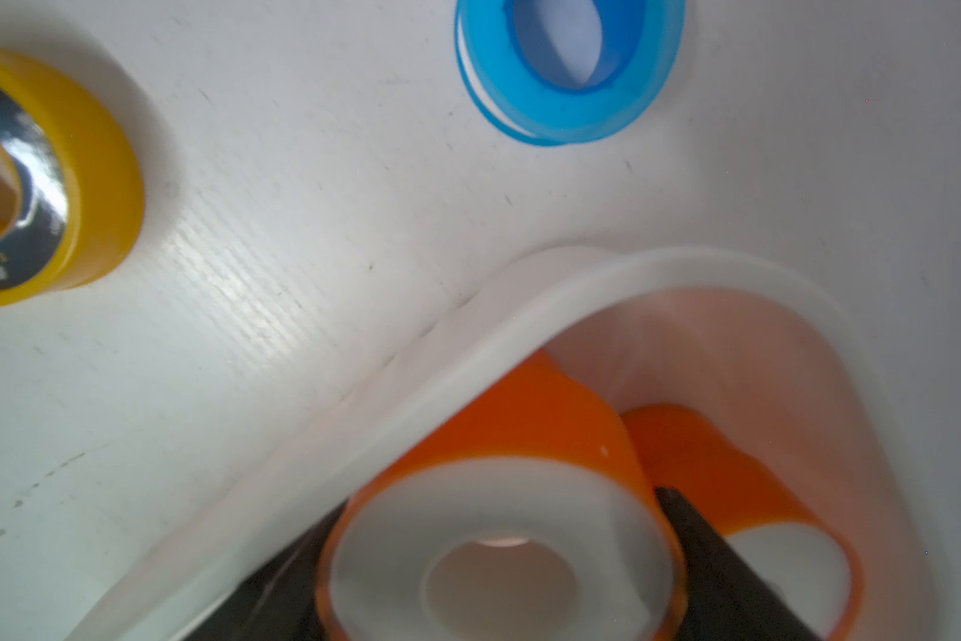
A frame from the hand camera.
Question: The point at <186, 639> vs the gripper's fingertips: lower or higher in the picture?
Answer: lower

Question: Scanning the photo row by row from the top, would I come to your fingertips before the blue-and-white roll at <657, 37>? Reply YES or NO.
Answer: NO

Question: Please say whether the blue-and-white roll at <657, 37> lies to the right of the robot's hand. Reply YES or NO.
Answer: YES

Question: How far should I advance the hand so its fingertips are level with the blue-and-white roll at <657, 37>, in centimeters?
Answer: about 4.9 centimeters

